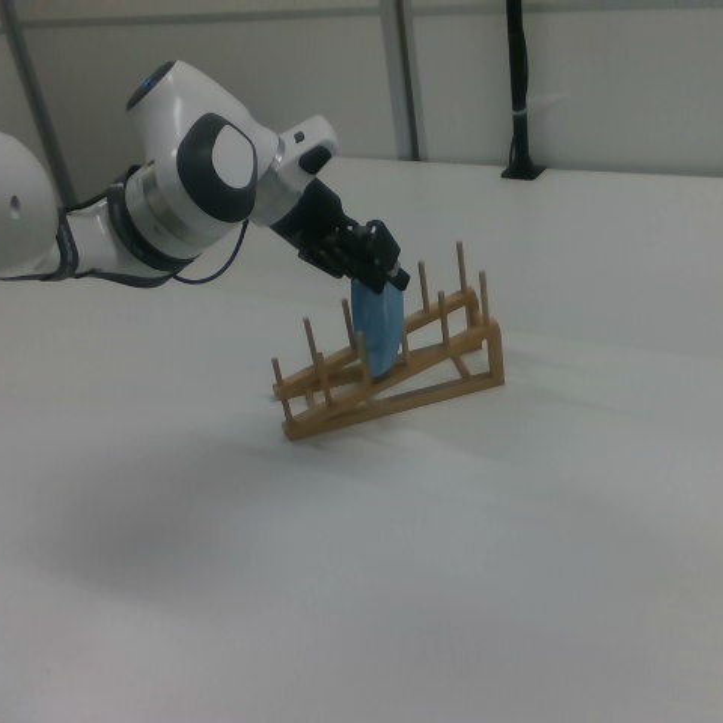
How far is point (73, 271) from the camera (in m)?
0.827
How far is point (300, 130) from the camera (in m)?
0.953
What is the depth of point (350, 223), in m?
0.996
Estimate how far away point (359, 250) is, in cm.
101.7
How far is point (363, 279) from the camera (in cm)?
107.9
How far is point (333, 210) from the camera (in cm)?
98.0
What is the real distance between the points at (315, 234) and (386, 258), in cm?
8.3
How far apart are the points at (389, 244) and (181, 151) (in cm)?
26.7
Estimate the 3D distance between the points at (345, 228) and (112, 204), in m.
0.247
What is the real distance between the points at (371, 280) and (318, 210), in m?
0.146
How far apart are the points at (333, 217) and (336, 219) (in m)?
0.004
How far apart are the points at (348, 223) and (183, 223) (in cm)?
21.6
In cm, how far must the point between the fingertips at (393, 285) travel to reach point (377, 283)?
2.2
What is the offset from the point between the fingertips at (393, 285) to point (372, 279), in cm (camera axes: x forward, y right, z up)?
0.5, -2.5, 0.8
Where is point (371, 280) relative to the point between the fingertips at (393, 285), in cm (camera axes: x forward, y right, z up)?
0.4, -2.7, 0.6
